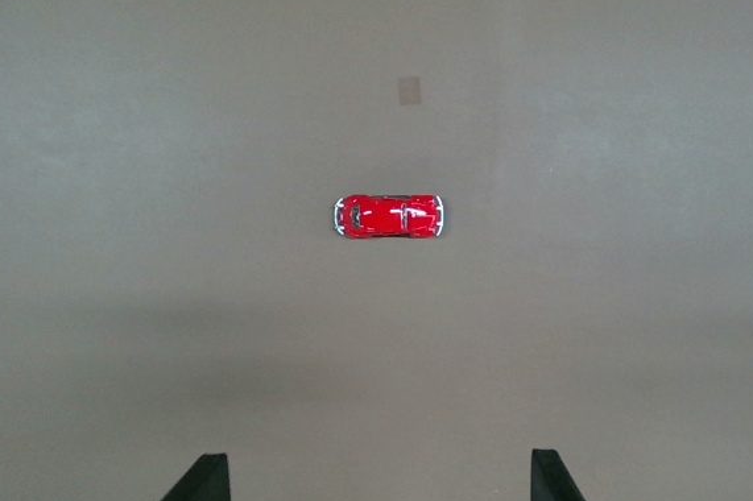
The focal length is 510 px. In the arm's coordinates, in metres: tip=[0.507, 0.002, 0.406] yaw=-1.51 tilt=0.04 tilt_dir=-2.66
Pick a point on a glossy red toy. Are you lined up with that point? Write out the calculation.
Glossy red toy: at (363, 216)
Going straight down, the gripper lands at: (400, 275)
Gap right in the image ≈ -0.036 m
Gap up in the image ≈ 0.068 m
Image right, in the arm's axes = (cos(yaw), sin(yaw)) = (cos(-1.51), sin(-1.51)) = (0.061, -0.998)
Image up, in the arm's axes = (-sin(yaw), cos(yaw)) = (0.998, 0.061)
Move = gap right × image right + gap up × image up = -0.036 × (0.061, -0.998) + 0.068 × (0.998, 0.061) = (0.066, 0.040) m
New position = tip + move = (0.507, 0.002) + (0.066, 0.040) = (0.573, 0.042) m
Distance to move = √(0.066² + 0.040²) = 0.077 m
Lined up (within 0.02 m)? 0.077 ≥ 0.02, so no
